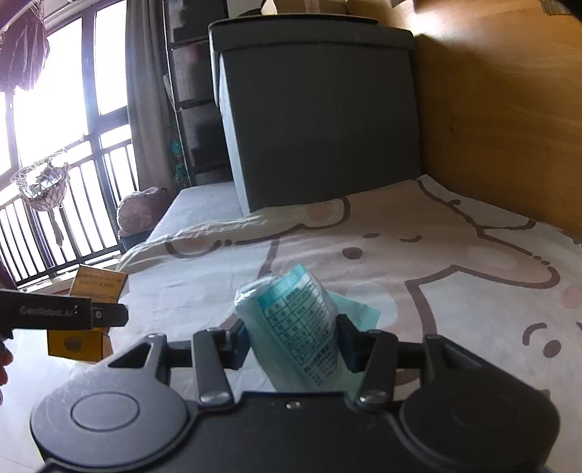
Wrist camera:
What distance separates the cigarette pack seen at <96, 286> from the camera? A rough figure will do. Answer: 0.18 metres
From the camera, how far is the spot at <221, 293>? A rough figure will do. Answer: 0.28 metres
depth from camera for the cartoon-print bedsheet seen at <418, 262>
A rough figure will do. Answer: 0.27 metres
